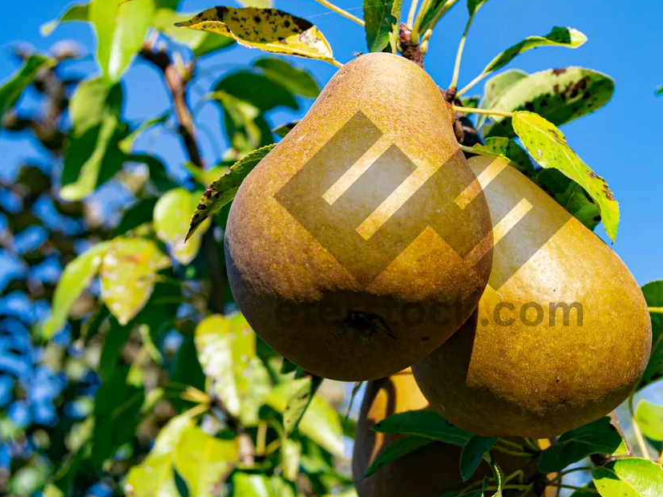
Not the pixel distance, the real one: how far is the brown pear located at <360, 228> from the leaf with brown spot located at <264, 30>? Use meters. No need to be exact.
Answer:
Roughly 0.10 m.
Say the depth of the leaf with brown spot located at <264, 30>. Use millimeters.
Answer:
Roughly 349 mm.
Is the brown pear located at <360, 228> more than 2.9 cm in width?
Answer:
Yes.
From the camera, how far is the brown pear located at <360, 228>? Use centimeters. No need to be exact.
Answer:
Roughly 28 cm.
